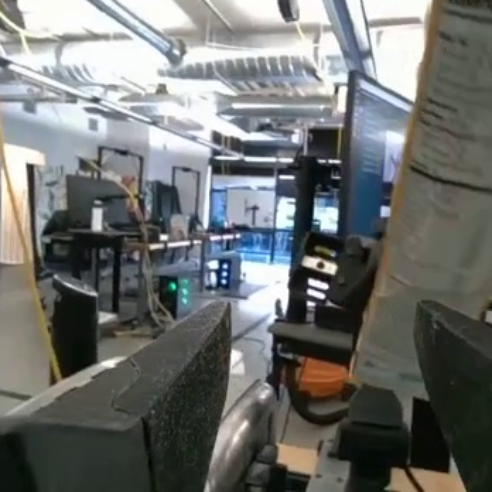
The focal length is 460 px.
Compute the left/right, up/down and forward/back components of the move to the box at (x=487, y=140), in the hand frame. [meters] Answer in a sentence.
Expressed in the hand's own frame, the displacement to the box at (x=487, y=140) is 0.039 meters to the right, 0.040 meters up and 0.022 meters forward.
